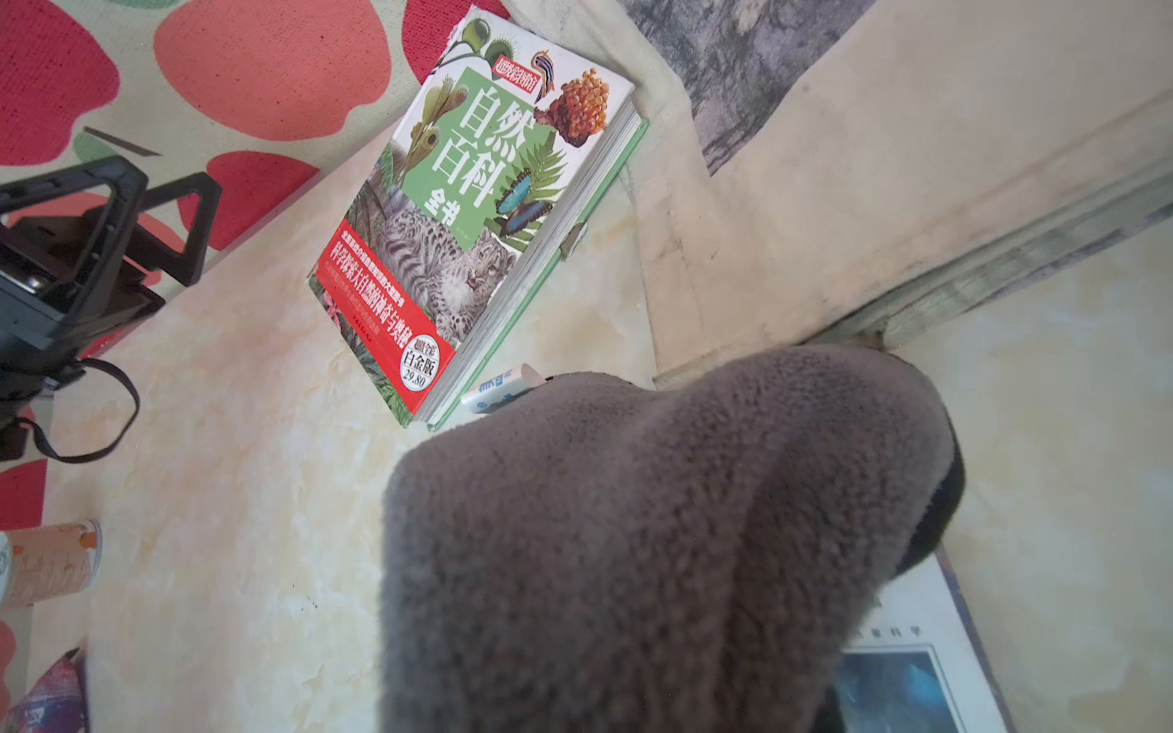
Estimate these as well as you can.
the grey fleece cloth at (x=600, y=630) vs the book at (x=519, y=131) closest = The grey fleece cloth.
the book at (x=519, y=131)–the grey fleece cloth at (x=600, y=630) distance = 11.4 in.
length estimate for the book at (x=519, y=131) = 9.8 in.
